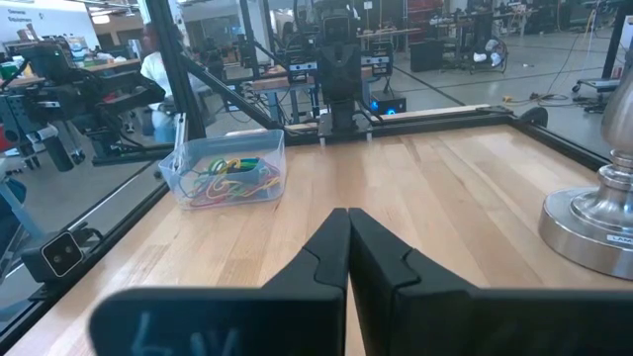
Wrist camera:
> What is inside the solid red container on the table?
The container is clear, not red; it holds colourful cords.
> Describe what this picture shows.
A black gripper reaches over a light wooden table with a container of colourful cords and a shiny metal object on it, with robot arms and a workshop in the background.
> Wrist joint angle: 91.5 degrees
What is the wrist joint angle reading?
The wrist joint angle reads 91.5 degrees.
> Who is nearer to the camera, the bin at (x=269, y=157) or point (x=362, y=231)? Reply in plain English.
Point (x=362, y=231) is closer.
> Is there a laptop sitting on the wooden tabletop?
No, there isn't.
